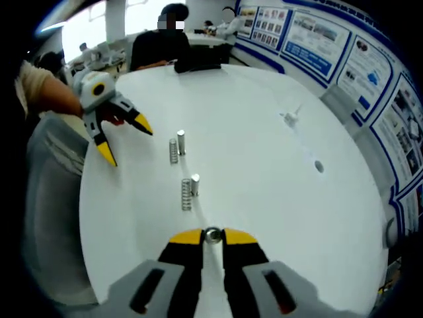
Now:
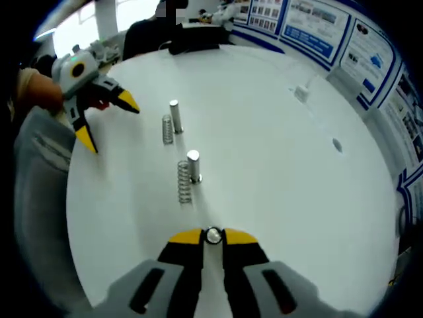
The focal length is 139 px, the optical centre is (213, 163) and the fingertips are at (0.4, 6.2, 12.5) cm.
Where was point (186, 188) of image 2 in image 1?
[188, 199]
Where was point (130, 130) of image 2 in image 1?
[142, 147]
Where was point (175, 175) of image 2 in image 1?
[179, 189]
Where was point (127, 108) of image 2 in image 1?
[141, 130]
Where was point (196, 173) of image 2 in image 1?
[196, 189]
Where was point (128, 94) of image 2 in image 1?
[143, 117]
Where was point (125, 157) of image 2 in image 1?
[138, 171]
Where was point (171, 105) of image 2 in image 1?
[179, 134]
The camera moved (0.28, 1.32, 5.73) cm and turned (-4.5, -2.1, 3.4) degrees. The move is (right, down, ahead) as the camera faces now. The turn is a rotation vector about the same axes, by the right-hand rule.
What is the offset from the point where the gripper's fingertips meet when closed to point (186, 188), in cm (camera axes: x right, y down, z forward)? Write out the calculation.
In image 1: (188, 199)
Lens distortion: small
Without the rotation = (188, 199) rotated by (4.5, 2.1, -3.4) degrees = (195, 189)
Shift in x = 195 - 186 = 9 px, too small to triangulate
Depth ~ 17.2 cm
Right of the camera = (x - centre x) * depth / focal length = (186 - 213) * 17.2 / 139 = -3.3 cm
Down from the camera = (y - centre y) * depth / focal length = (188 - 163) * 17.2 / 139 = 3.1 cm
From the fingertips = (right, down, depth) - fingertips = (-3.3, 3.1, 17.2) - (0.4, 6.2, 12.5) = (-3.7, -3.1, 4.7) cm
If I closed now, would that point be between the fingertips? no
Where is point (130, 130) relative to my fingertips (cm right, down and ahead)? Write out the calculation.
In image 1: (142, 147)
Lens distortion: too large to triangulate
Depth ~ 21.1 cm
Right of the camera ~ -14.8 cm
Down from the camera ~ -5.8 cm
From the fingertips = (right, down, depth) - fingertips = (-14.8, -5.8, 21.1) - (0.4, 6.2, 12.5) = (-15.2, -12.0, 8.6) cm
If I closed now, would that point be between the fingertips? no
